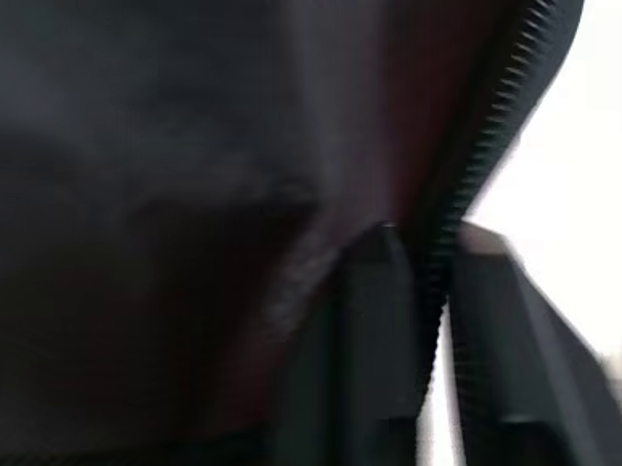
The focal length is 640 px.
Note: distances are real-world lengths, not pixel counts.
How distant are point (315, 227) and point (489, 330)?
0.043 metres

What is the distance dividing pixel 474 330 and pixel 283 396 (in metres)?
0.023

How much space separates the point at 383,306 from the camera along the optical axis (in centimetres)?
7.5

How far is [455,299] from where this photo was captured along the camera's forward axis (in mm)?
78

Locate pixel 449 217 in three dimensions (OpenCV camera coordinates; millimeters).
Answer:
(19, -2, 85)

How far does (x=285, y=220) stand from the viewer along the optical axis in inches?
4.29

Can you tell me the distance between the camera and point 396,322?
73 mm

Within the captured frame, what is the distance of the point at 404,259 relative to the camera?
0.082m

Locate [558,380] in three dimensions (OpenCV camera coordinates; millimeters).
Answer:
(26, 16, 67)

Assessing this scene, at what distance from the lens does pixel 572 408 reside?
6.5cm

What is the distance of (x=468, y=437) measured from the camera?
70 millimetres

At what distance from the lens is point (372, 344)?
2.79 inches

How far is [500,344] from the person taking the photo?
70 mm

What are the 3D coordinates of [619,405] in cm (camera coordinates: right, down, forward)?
(3.3, 1.9, 6.7)
